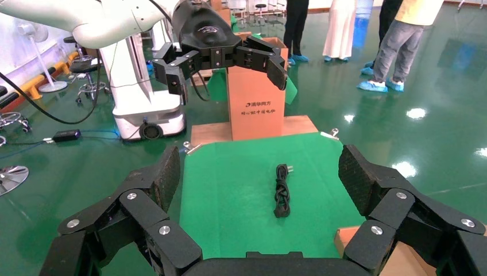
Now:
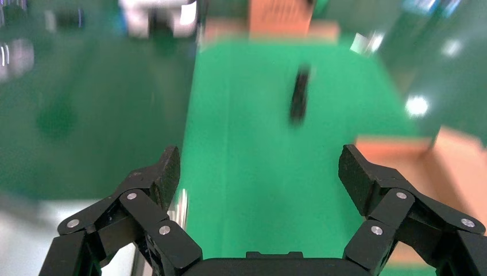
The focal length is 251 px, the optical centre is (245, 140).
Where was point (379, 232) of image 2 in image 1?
on the gripper
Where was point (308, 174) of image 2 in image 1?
out of view
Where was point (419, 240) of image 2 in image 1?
on the gripper
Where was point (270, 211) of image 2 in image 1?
out of view
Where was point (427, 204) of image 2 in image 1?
on the gripper
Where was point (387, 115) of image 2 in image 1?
hidden
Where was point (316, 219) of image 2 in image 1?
out of view
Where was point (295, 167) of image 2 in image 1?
hidden
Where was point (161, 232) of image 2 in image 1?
on the gripper
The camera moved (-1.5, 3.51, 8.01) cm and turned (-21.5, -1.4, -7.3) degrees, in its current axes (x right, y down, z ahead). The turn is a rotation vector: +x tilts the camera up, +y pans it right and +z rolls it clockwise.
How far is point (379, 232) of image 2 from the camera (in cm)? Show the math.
Same point in image 1: it moves with the camera, so can't triangulate
Depth ≈ 7.9 cm
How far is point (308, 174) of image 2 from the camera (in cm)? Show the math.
Same point in image 1: out of view, so can't triangulate
Depth ≈ 52.5 cm
